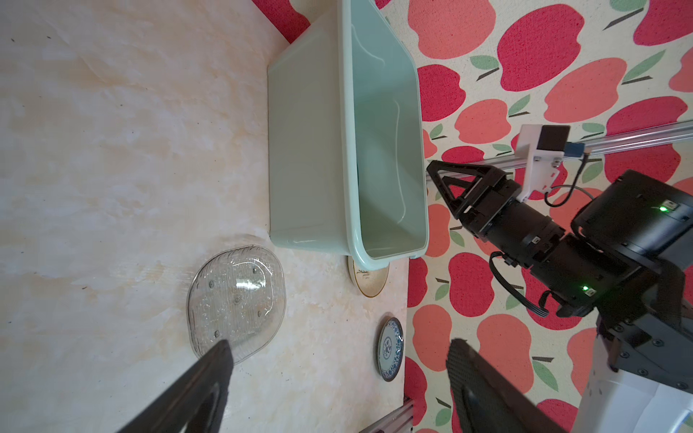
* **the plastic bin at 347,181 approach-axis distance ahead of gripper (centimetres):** 19
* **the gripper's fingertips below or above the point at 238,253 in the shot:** below
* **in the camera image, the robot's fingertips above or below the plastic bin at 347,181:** below
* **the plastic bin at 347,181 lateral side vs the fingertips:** right
